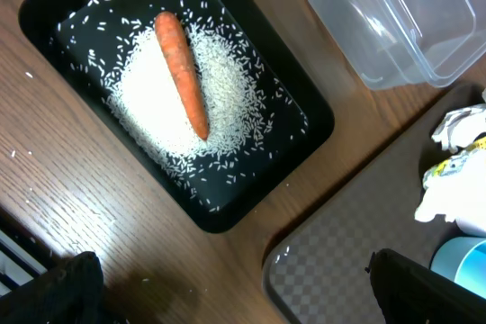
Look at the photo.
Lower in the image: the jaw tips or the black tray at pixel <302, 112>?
The jaw tips are lower in the image.
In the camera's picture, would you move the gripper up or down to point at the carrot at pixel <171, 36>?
Looks like up.
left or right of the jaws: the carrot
Left.
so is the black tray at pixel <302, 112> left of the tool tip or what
nope
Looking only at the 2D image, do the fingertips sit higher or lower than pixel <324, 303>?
The fingertips are higher in the 2D image.
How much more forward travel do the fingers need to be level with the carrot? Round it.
It's 0.23 metres.
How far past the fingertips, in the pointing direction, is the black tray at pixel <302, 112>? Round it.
About 0.26 metres.
